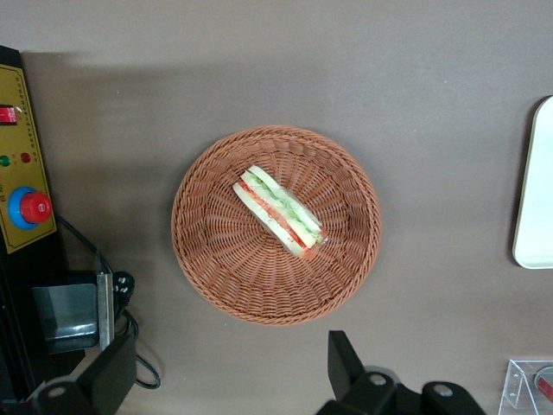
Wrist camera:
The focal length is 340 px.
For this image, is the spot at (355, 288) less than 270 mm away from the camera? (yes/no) no
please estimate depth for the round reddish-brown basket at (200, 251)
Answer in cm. 50.3 cm
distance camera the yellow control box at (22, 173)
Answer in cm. 44.1 cm
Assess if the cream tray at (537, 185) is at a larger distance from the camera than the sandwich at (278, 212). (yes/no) yes
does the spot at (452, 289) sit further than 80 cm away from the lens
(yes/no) no
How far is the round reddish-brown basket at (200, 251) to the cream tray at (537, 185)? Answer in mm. 516 mm
